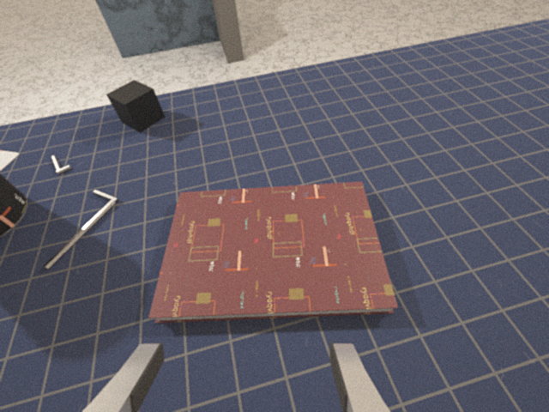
Is the point at <278, 92> or the book located at <273, 256> the nearer one?
The book located at <273, 256> is the nearer one.
With the hex key located at <83, 229> as zero, what's the depth of the block located at <136, 106>? Round it.
8 centimeters, approximately.
What's the distance between the hex key located at <83, 229> and the book located at <273, 256>? Round it.
About 18 centimeters.
